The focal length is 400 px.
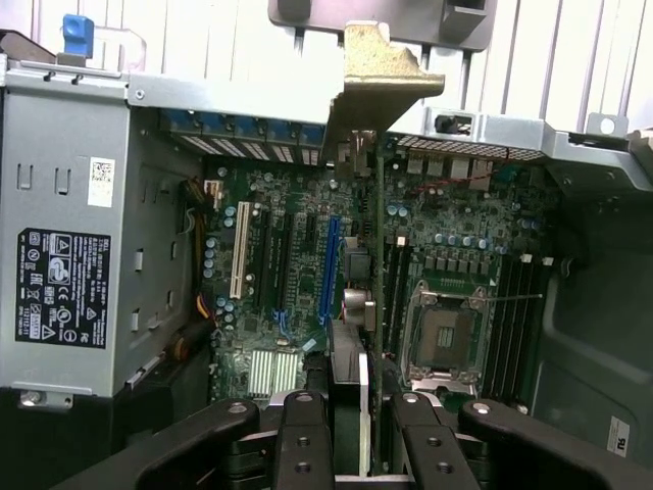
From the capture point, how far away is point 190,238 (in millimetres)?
346

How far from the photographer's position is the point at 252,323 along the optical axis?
1.214 feet

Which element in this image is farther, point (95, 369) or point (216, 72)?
point (216, 72)

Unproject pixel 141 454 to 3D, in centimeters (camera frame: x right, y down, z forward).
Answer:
(-3.8, 4.2, 8.1)

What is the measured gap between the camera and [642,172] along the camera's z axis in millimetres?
236

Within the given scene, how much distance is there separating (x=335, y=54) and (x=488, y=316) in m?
0.28

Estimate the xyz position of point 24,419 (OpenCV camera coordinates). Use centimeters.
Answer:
(-17.1, 9.6, 22.7)

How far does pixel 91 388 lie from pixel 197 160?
194 millimetres

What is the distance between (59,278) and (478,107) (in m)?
0.36

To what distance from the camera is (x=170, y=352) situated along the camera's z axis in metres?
0.30

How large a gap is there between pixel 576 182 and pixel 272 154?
22.7 centimetres

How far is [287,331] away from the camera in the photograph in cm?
37.2

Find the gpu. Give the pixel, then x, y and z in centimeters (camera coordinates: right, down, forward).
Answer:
(349, 374), at (0.7, 3.8, 12.4)

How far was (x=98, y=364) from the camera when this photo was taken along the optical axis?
0.740 ft

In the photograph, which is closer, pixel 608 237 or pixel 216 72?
pixel 608 237

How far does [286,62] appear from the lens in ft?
1.22

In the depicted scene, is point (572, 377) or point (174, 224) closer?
point (174, 224)

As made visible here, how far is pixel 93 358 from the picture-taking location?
0.23 metres
